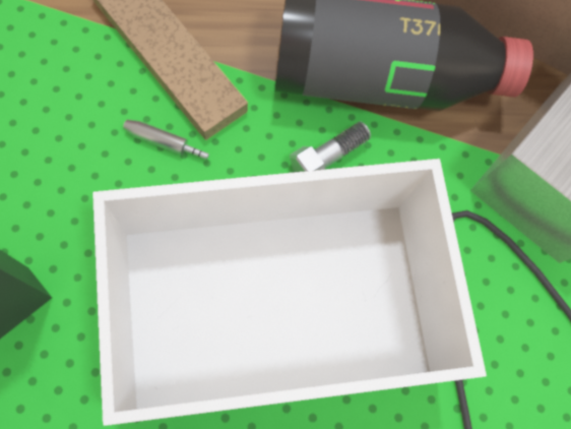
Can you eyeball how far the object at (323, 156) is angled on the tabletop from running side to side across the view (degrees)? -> 35
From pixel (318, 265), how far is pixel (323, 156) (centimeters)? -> 5.7
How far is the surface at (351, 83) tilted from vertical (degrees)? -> 17
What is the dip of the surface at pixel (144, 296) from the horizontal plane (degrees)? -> 0
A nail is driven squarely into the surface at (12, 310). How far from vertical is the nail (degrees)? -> 90
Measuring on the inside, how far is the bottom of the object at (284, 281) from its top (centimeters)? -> 5.7
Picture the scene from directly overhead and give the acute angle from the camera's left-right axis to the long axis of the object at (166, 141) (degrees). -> 21
